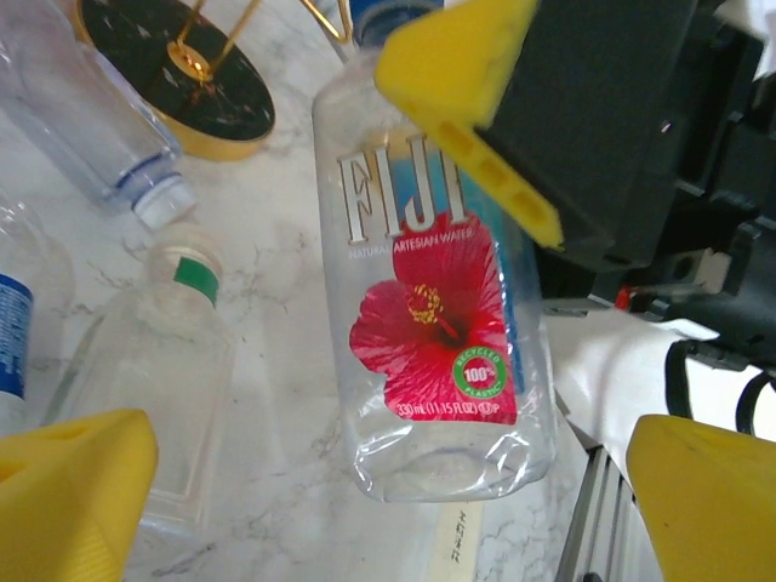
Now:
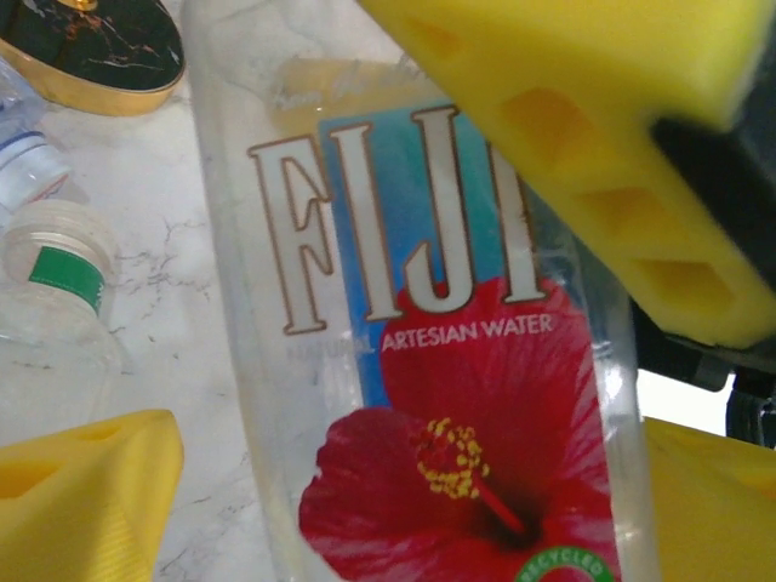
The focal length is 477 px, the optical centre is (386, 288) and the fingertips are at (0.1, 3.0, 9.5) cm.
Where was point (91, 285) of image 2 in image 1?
[212, 288]
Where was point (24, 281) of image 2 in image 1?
[170, 281]
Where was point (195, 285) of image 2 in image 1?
[277, 299]
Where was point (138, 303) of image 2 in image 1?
[235, 310]
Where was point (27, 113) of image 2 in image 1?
[173, 158]
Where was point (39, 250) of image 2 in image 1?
[179, 259]
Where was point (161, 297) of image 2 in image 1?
[252, 307]
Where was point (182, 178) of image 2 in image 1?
[268, 212]
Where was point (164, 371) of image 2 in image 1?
[253, 366]
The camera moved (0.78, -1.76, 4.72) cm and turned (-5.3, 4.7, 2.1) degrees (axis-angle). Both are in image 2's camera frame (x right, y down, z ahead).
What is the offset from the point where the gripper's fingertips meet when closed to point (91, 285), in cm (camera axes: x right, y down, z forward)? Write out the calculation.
Match in image 1: (212, 288)
Lens distortion: small
With the camera's turn undone = (212, 288) rotated by (5.3, -4.7, -2.1) degrees = (165, 250)
Parallax in x = 165 - 91 = 74 px
Pixels from centre = 165 - 386 = -221 px
Depth = (focal length · move right - pixels from centre · move ahead) / parallax = (477 · 0.78 - (-221) · 4.72) / 74 = (372.06 - (-1043.12)) / 74 = 1415.18 / 74 = 19.1 cm
Right of the camera ≈ -12.0 cm
Down from the camera ≈ -0.1 cm
Offset = (right, down, depth) - fingertips = (-12.0, -0.1, 19.1) - (0.1, 3.0, 9.5) = (-12.1, -3.1, 9.6) cm
Between the fingers? no
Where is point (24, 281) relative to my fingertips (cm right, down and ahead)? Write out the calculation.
Match in image 1: (170, 281)
Lens distortion: small
With the camera's turn undone = (170, 281) rotated by (5.3, -4.7, -2.1) degrees = (119, 244)
Parallax in x = 119 - 24 = 95 px
Pixels from centre = 119 - 386 = -267 px
Depth = (focal length · move right - pixels from centre · move ahead) / parallax = (477 · 0.78 - (-267) · 4.72) / 95 = (372.06 - (-1260.24)) / 95 = 1632.3 / 95 = 17.2 cm
Right of the camera ≈ -13.2 cm
Down from the camera ≈ -0.3 cm
Offset = (right, down, depth) - fingertips = (-13.2, -0.3, 17.2) - (0.1, 3.0, 9.5) = (-13.3, -3.3, 7.7) cm
Between the fingers? no
